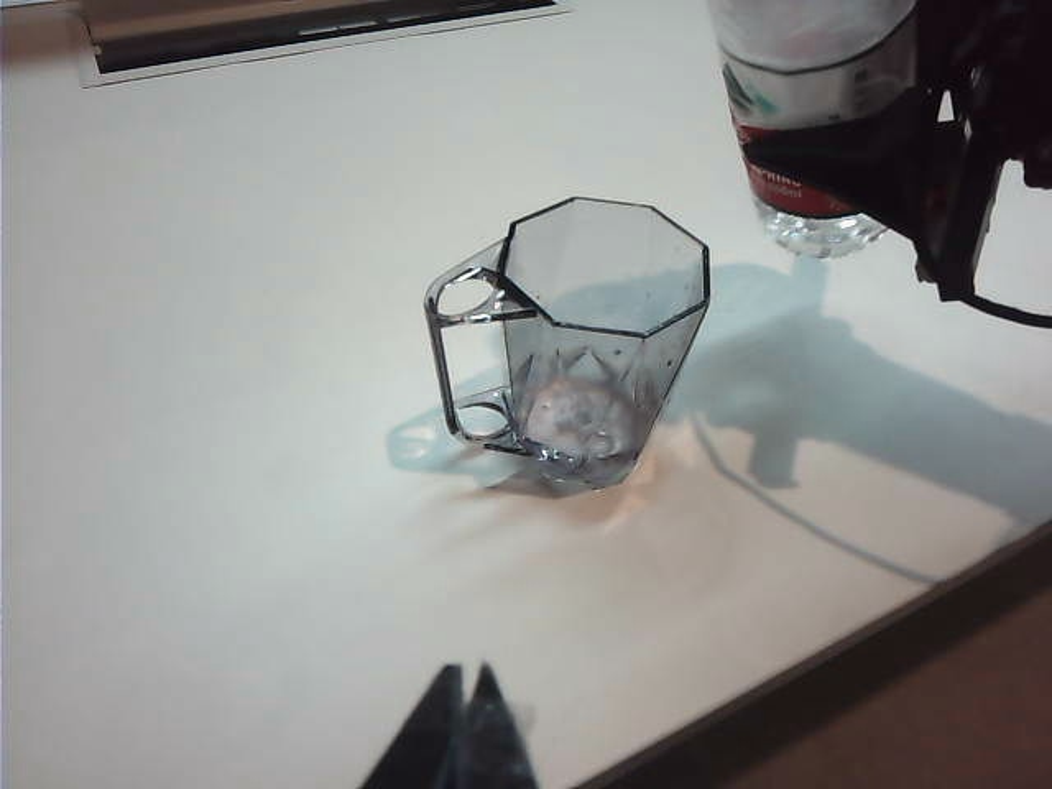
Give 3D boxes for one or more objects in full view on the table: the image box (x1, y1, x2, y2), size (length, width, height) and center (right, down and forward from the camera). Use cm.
- clear plastic mug: [426, 197, 710, 488]; [10.1, 6.7, 10.2]; [1.6, -1.9, 31.9] cm

